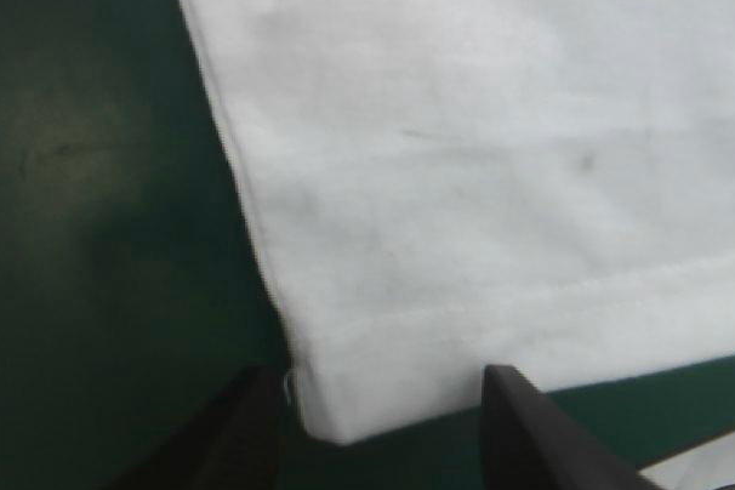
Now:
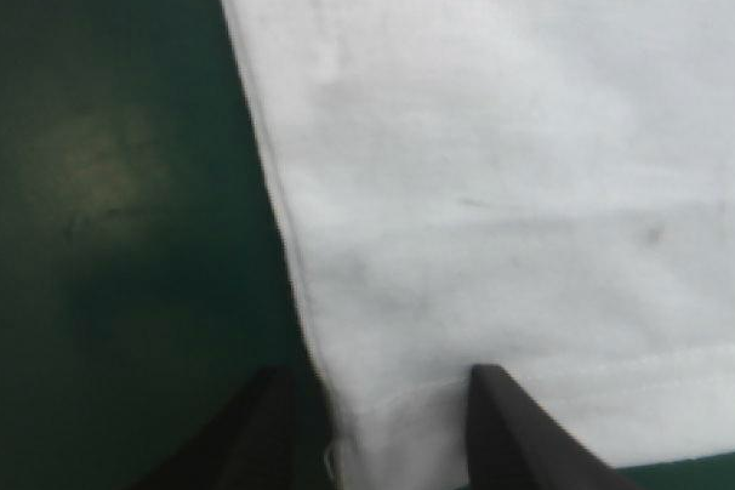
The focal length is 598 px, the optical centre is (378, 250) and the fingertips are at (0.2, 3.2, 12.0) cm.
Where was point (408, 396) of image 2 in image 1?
[363, 326]
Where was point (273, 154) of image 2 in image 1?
[217, 85]
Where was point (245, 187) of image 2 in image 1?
[193, 120]
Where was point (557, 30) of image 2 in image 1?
out of view
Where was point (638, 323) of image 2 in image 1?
[578, 249]
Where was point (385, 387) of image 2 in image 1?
[339, 316]
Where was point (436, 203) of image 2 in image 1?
[379, 134]
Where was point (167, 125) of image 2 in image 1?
[114, 60]
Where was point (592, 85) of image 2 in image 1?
[521, 16]
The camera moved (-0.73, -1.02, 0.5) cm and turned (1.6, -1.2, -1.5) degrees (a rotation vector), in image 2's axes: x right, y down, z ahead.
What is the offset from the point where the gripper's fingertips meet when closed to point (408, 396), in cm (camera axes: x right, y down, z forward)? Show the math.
Same point in image 1: (363, 326)
Lens distortion: small
Without the rotation = (363, 326) rotated by (-1.6, 1.2, 1.5) degrees = (373, 343)
Parallax in y = 343 - 396 = -53 px
Pixels from centre = 343 - 250 = 93 px
Depth = (focal length · move down - pixels from centre · move ahead) / parallax = (598 · (-1.02) - 93 · 0.5) / (-53) = (-609.96 - 46.5) / (-53) = -656.46 / (-53) = 12.4 cm
Right of the camera = (x - centre x) · depth / focal length = (408 - 378) · 12.4 / 598 = 0.6 cm
Down from the camera = (y - centre y) · depth / focal length = (396 - 250) · 12.4 / 598 = 3.0 cm
From the fingertips = (right, down, depth) - fingertips = (0.6, 3.0, 12.4) - (0.2, 3.2, 12.0) = (0.4, -0.2, 0.4) cm
Between the fingers? yes
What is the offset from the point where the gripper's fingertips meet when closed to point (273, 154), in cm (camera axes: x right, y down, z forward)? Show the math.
Same point in image 1: (217, 85)
Lens distortion: small
Without the rotation = (217, 85) rotated by (-1.6, 1.2, 1.5) degrees = (236, 100)
Parallax in y = 100 - 154 = -54 px
Pixels from centre = 100 - 250 = -150 px
Depth = (focal length · move down - pixels from centre · move ahead) / parallax = (598 · (-1.02) - (-150) · 0.5) / (-54) = (-609.96 - (-75)) / (-54) = -534.96 / (-54) = 9.9 cm
Right of the camera = (x - centre x) · depth / focal length = (273 - 378) · 9.9 / 598 = -1.7 cm
Down from the camera = (y - centre y) · depth / focal length = (154 - 250) · 9.9 / 598 = -1.6 cm
From the fingertips = (right, down, depth) - fingertips = (-1.7, -1.6, 9.9) - (0.2, 3.2, 12.0) = (-1.9, -4.8, -2.1) cm
Between the fingers? no
